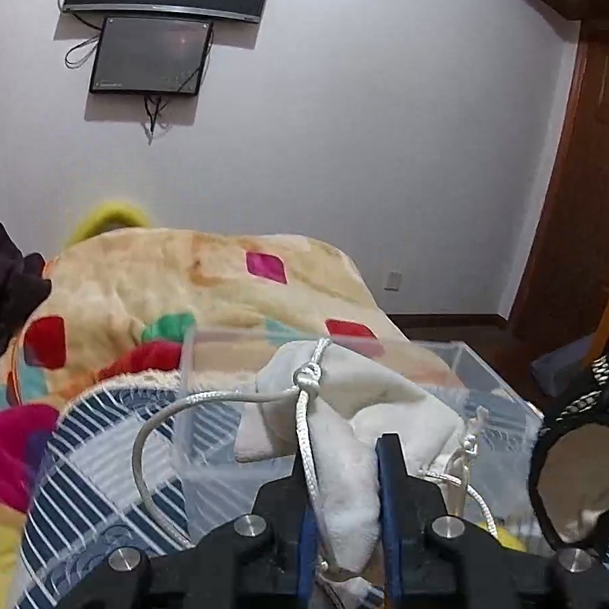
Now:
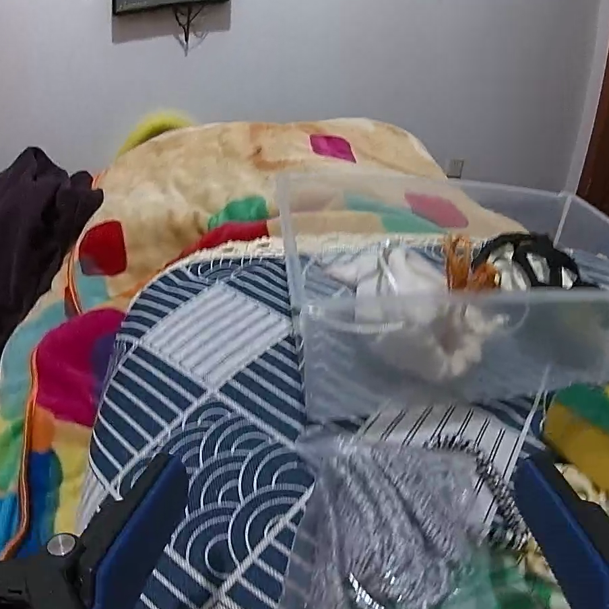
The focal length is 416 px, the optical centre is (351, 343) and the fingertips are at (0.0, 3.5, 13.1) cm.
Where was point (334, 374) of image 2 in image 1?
[210, 519]
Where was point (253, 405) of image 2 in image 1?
[151, 531]
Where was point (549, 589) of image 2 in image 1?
out of view
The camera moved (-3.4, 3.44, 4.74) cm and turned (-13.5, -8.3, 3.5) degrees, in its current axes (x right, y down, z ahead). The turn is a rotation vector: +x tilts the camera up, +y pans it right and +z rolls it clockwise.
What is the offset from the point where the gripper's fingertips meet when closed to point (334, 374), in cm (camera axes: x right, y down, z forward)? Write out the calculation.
In image 1: (210, 519)
Lens distortion: too large to triangulate
Depth ≈ 17.9 cm
Right of the camera = (x - centre x) * depth / focal length = (334 - 351) * 17.9 / 416 = -0.7 cm
Down from the camera = (y - centre y) * depth / focal length = (374 - 343) * 17.9 / 416 = 1.3 cm
From the fingertips = (right, down, depth) - fingertips = (-0.7, 1.3, 17.9) - (0.0, 3.5, 13.1) = (-0.7, -2.2, 4.8) cm
Between the fingers? no
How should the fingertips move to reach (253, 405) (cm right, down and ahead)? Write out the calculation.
In image 1: (151, 531)
Lens distortion: too large to triangulate
Depth ≈ 20.0 cm
Right of the camera = (x - centre x) * depth / focal length = (253 - 351) * 20.0 / 416 = -4.7 cm
Down from the camera = (y - centre y) * depth / focal length = (405 - 343) * 20.0 / 416 = 3.0 cm
From the fingertips = (right, down, depth) - fingertips = (-4.7, 3.0, 20.0) - (0.0, 3.5, 13.1) = (-4.7, -0.5, 6.9) cm
Between the fingers? no
